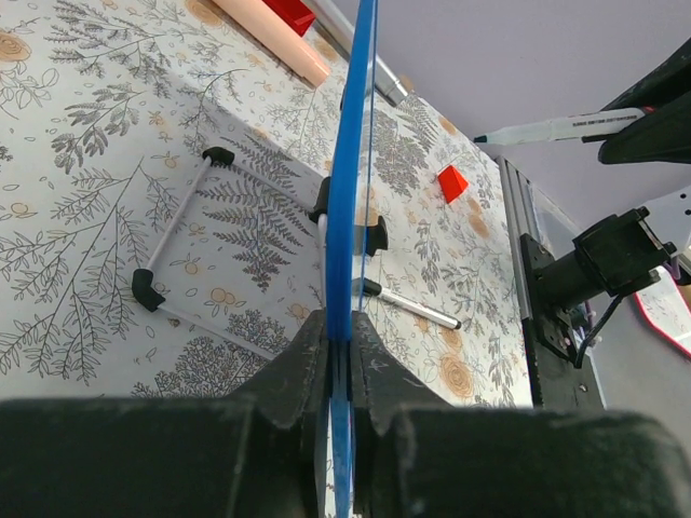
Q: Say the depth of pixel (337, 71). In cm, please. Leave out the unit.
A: 59.6
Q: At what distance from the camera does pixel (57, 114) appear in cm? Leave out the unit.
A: 29.5
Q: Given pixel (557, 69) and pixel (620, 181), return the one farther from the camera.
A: pixel (620, 181)
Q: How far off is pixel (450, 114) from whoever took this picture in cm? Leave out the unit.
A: 79.3
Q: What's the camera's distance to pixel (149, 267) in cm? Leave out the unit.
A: 27.6
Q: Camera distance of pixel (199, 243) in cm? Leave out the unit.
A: 31.0
